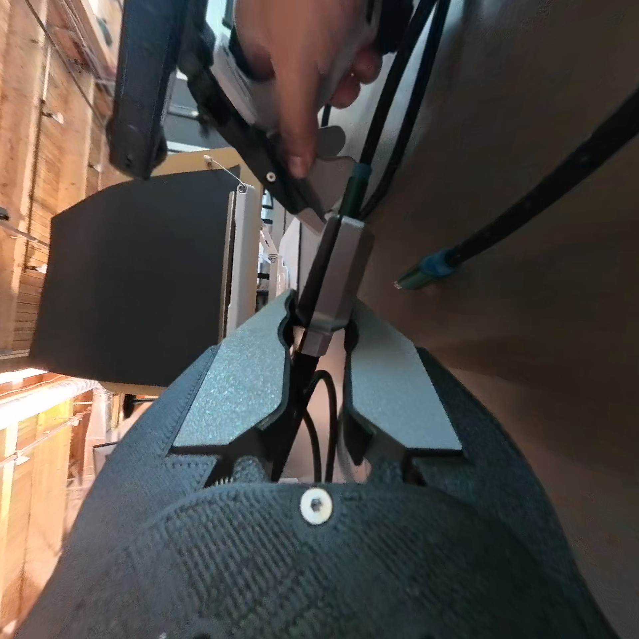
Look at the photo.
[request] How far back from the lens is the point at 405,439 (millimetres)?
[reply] ~65 mm
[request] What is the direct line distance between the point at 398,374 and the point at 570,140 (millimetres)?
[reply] ~93 mm
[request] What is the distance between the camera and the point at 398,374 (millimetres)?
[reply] ~83 mm
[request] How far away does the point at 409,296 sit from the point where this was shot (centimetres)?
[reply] ~15.8 cm
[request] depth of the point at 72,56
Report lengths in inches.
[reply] ~162.8 in
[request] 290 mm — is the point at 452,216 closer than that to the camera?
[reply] Yes
